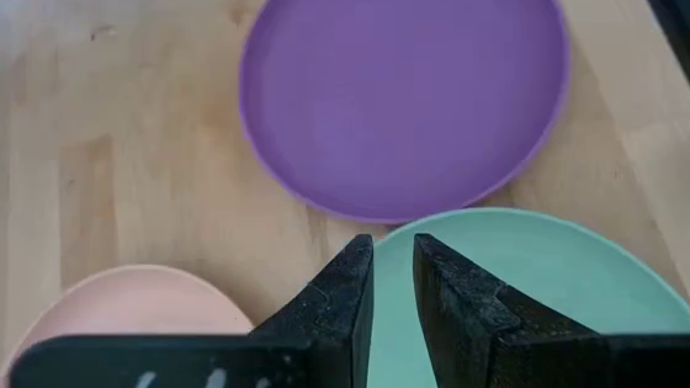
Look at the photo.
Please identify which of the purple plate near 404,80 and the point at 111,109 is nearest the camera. purple plate near 404,80
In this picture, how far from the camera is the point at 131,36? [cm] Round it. 32
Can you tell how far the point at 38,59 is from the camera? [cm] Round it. 34
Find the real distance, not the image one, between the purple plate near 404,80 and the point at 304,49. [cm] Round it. 7
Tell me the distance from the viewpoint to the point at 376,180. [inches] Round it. 9
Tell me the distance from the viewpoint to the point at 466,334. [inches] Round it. 3
